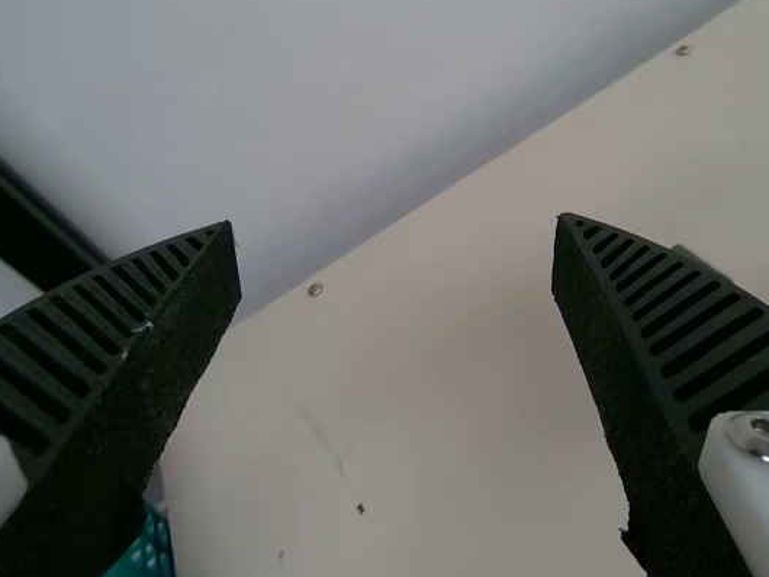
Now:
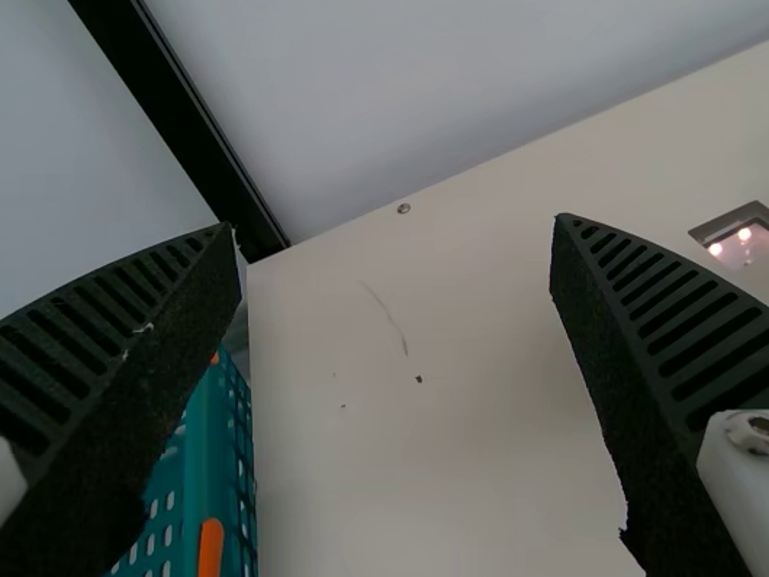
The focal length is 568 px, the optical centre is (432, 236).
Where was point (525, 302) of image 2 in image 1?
[461, 395]
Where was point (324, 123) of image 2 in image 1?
[212, 210]
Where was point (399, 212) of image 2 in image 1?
[311, 295]
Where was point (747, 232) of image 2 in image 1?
hidden
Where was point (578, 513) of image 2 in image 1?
out of view
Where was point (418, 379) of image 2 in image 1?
[359, 507]
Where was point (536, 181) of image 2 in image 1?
[452, 244]
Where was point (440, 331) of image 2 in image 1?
[375, 442]
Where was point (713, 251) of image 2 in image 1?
hidden
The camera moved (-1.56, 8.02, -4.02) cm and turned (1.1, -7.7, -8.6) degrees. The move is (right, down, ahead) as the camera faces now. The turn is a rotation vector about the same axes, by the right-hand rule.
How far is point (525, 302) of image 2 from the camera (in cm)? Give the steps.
In image 1: (461, 395)
Lens distortion: small
With the camera's turn undone = (461, 395) rotated by (-1.1, 7.7, 8.6) degrees = (513, 417)
Shift in y = 417 - 302 = 115 px
Pixels from centre = 417 - 236 = 181 px
Depth = (focal length * move down - pixels from centre * move ahead) / shift = (568 * 8.02 - 181 * (-4.02)) / 115 = (4555.36 - (-727.62)) / 115 = 5282.98 / 115 = 45.9 cm
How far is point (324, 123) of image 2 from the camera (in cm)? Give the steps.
In image 1: (212, 210)
Lens distortion: small
With the camera's turn undone = (212, 210) rotated by (-1.1, 7.7, 8.6) degrees = (301, 196)
Shift in y = 196 - 123 = 73 px
Pixels from centre = 196 - 236 = -40 px
Depth = (focal length * move down - pixels from centre * move ahead) / shift = (568 * 8.02 - (-40) * (-4.02)) / 73 = (4555.36 - 160.8) / 73 = 4394.56 / 73 = 60.2 cm
